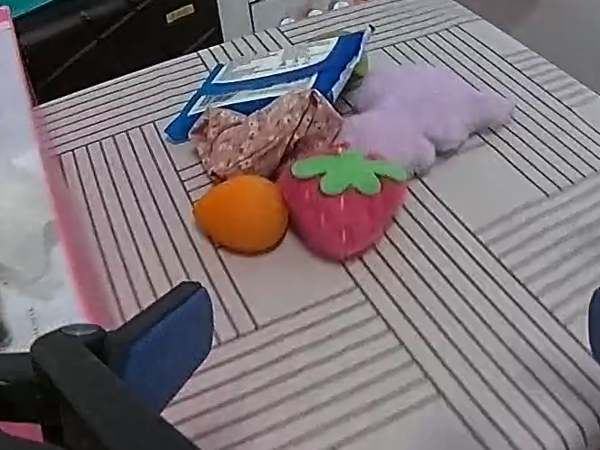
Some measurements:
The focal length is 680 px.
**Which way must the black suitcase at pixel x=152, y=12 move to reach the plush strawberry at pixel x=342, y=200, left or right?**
Right

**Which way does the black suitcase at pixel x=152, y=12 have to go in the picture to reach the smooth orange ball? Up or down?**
Down

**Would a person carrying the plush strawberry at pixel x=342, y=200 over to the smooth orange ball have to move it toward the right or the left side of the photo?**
Left

